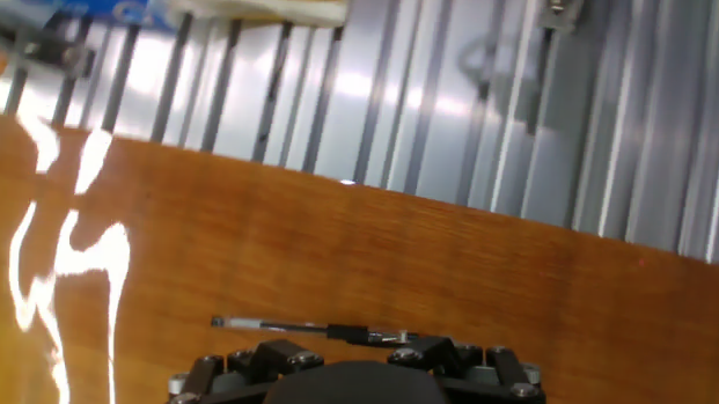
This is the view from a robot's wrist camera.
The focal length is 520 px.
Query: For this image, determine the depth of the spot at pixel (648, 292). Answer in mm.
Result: 377
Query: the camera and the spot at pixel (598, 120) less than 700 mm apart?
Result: Yes.
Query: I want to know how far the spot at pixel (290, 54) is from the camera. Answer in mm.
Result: 410
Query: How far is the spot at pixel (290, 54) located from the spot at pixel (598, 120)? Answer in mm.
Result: 242
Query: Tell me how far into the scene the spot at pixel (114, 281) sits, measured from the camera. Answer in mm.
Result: 397
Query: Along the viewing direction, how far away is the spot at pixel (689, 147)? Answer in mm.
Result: 390
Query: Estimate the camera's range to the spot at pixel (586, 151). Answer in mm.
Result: 393
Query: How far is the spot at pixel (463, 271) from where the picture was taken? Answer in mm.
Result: 385
